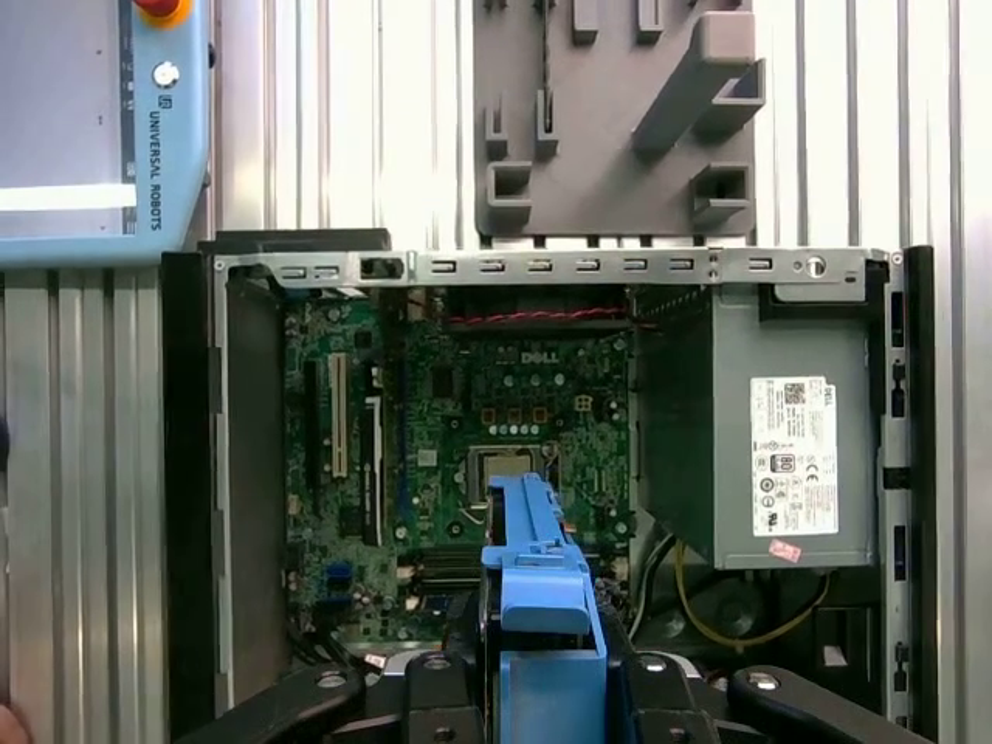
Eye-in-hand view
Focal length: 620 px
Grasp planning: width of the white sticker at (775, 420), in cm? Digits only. 4.2
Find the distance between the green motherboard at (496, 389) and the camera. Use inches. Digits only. 17.2
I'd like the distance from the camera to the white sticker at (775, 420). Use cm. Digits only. 29.9
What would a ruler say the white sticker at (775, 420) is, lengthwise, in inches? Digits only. 3.1
